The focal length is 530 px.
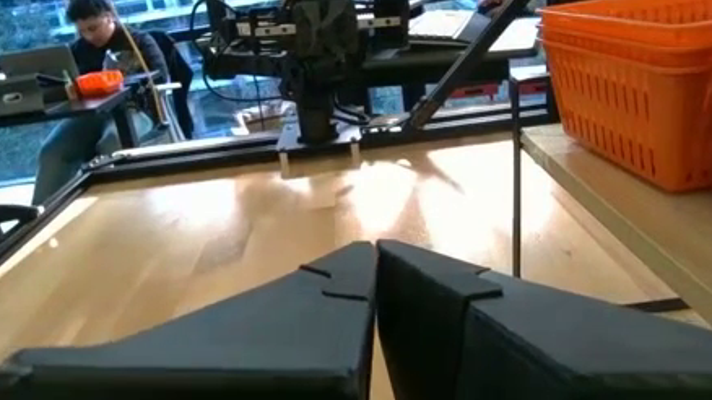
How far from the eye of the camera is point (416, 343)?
7.9cm

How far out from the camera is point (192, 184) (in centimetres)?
78.0

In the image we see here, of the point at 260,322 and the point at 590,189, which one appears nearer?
the point at 260,322

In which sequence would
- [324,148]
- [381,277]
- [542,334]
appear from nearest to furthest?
[542,334] < [381,277] < [324,148]

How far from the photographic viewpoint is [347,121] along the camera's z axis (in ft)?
2.586

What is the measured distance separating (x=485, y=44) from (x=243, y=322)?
28.74 inches

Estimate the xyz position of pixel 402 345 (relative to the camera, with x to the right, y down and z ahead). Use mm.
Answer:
(7, 23, 85)

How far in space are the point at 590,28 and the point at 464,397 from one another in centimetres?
23.7

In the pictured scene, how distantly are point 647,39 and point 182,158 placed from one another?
71.5 centimetres

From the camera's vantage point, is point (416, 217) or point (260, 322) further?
point (416, 217)

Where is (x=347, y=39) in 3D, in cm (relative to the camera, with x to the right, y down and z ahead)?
(-1.2, -19.6, 63.5)

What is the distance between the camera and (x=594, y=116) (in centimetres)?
27.8

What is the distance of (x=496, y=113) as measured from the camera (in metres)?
0.801

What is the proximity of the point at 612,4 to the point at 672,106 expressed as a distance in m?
0.115

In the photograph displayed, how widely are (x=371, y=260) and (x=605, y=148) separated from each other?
0.747ft

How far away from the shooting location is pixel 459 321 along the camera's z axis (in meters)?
0.068

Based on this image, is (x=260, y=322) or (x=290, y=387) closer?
(x=290, y=387)

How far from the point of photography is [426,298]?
78 mm

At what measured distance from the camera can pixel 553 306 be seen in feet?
0.220

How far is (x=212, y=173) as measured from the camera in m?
0.803

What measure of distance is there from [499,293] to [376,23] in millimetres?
676

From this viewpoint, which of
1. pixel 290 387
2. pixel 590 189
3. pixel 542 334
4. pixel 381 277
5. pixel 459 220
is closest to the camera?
pixel 290 387

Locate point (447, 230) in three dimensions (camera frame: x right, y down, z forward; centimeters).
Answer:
(9.1, 3.0, 53.8)
